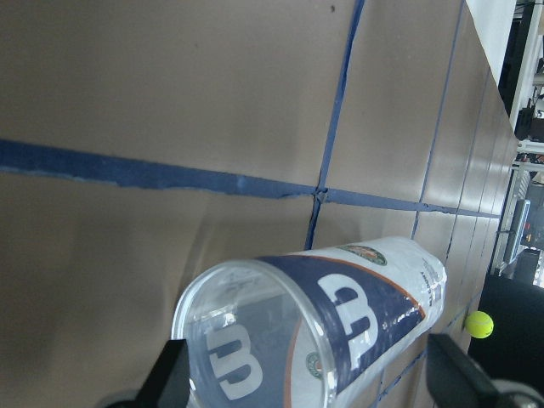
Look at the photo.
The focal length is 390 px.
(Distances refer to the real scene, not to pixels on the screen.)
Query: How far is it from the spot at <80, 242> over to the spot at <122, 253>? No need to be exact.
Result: Close to 2 cm.
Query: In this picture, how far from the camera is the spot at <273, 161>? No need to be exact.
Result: 21 cm.
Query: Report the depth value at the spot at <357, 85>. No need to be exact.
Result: Close to 27 cm.
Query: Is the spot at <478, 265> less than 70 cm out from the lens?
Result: no
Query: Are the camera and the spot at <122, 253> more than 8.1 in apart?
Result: no
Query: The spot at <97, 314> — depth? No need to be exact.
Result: Maybe 14 cm.
